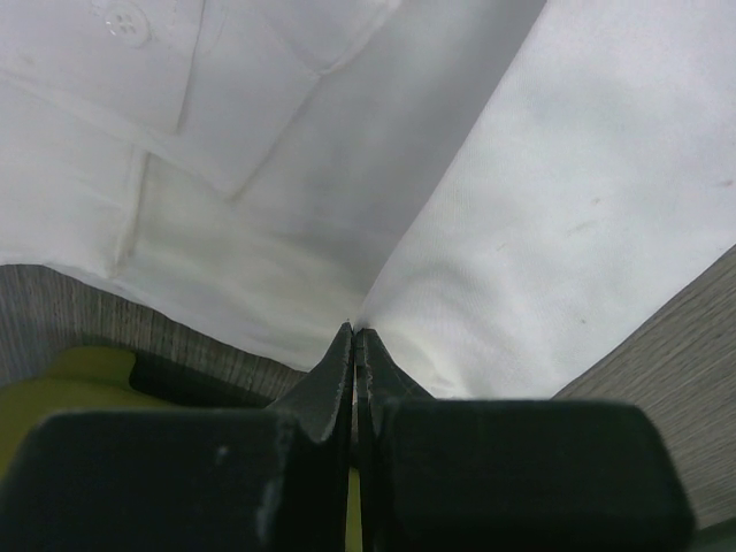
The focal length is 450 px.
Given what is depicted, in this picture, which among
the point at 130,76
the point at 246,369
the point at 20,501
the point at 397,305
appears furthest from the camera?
the point at 246,369

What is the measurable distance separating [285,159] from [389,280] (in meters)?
0.054

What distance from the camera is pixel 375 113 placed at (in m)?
0.126

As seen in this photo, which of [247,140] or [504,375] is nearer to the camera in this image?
[247,140]

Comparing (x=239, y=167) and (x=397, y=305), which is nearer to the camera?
(x=239, y=167)

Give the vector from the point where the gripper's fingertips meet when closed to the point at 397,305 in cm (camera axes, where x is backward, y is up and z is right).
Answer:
(-1.8, 0.8, 1.4)

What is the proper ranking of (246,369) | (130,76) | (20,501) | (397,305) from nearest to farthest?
(20,501)
(130,76)
(397,305)
(246,369)

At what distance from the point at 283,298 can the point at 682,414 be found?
7.03 inches

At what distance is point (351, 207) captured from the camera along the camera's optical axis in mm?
147

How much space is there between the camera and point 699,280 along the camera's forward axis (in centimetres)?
14.9

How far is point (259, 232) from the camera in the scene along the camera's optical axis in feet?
0.530

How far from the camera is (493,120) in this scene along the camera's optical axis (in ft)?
0.405

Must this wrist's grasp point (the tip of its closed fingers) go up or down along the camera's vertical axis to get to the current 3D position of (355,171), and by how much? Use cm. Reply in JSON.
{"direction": "up", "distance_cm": 5.1}

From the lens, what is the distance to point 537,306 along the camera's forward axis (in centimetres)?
15.9

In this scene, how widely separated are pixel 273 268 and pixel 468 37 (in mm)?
103

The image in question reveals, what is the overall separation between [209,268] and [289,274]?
0.033 m

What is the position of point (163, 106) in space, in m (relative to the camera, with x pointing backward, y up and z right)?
(-0.135, 0.052, -0.062)

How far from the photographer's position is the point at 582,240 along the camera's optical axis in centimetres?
14.2

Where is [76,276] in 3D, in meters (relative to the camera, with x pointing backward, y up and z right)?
(-0.185, 0.001, -0.121)

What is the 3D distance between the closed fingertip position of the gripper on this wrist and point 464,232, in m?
0.047

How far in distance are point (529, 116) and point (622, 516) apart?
11.5 cm

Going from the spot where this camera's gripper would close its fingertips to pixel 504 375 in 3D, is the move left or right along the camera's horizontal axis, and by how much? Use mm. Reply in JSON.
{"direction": "right", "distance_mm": 57}

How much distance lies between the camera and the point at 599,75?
0.370ft

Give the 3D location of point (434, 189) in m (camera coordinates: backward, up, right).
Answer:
(-0.139, 0.027, 0.020)

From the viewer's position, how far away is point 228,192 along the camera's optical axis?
15.2cm

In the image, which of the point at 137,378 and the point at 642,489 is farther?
the point at 137,378

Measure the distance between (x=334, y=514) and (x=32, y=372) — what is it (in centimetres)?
26.9
